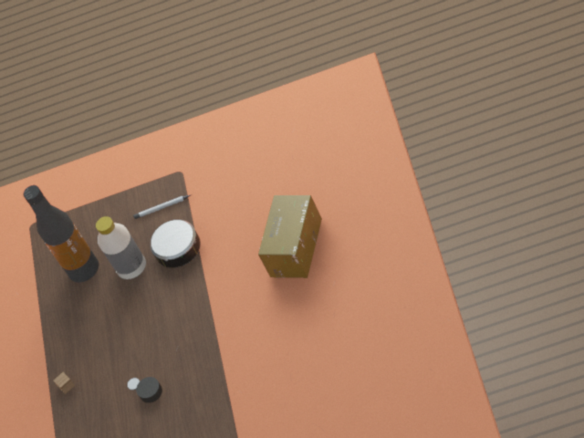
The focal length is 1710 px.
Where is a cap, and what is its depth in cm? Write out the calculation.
Position in the image: (149, 390)
Edge pixels: (140, 398), (157, 381)
Size in the image = √((157 − 140)² + (398 − 381)²) = 24 px
True size ≈ 3.9 cm
Depth = focal length × true size ÷ size in the image = 1710 × 3.9 ÷ 24 = 277.9 cm
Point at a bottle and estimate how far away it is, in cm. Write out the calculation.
Position in the image: (62, 237)
Edge pixels: (45, 241), (72, 223)
Size in the image = √((72 − 45)² + (241 − 223)²) = 32 px
True size ≈ 5.6 cm
Depth = focal length × true size ÷ size in the image = 1710 × 5.6 ÷ 32 = 299.2 cm
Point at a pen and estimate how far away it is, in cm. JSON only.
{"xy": [161, 206], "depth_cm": 309.2}
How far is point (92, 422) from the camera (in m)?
2.862
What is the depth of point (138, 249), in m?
3.006
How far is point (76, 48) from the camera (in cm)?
454.1
